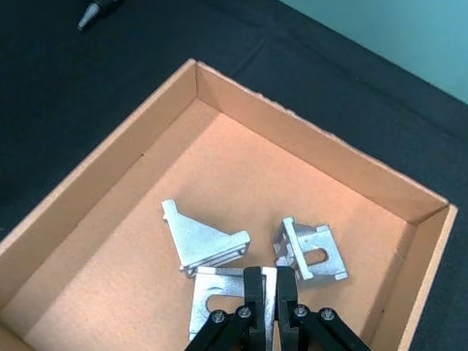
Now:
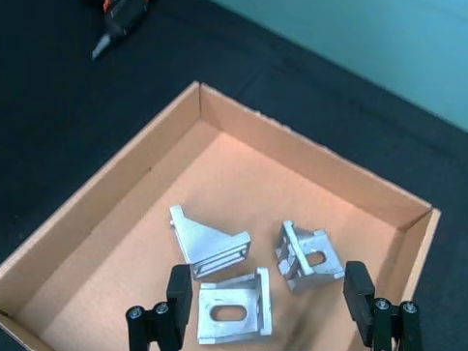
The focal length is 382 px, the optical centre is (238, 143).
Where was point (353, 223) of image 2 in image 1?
[360, 216]
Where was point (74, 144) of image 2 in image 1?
[60, 126]
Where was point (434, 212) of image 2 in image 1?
[451, 208]
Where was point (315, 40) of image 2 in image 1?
[322, 7]
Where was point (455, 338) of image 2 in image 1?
[466, 341]
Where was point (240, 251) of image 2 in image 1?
[238, 250]
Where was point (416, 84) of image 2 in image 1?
[427, 57]
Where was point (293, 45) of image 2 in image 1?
[299, 16]
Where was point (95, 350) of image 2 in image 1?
out of view
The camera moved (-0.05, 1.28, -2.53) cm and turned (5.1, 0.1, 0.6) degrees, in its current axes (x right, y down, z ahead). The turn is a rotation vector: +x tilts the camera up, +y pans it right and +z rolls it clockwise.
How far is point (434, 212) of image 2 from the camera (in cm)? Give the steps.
Same point in image 1: (451, 208)
Lens distortion: small
Without the rotation = (451, 208) rotated by (-5.1, -0.1, -0.6) degrees = (455, 241)
Disparity in y = 241 - 212 = 29 px
Pixels from centre = 241 - 143 = 98 px
Depth = (focal length * move down - pixels from centre * move ahead) / disparity = (382 * 1.28 - 98 * (-2.53)) / 29 = (488.96 - (-247.94)) / 29 = 736.9 / 29 = 25.4 cm
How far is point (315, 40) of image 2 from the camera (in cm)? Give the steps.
Same point in image 1: (322, 7)
Lens distortion: small
Without the rotation = (322, 7) rotated by (-5.1, -0.1, -0.6) degrees = (318, 43)
Disparity in x = 318 - 315 = 3 px, too small to triangulate
Estimated depth: about 73.4 cm
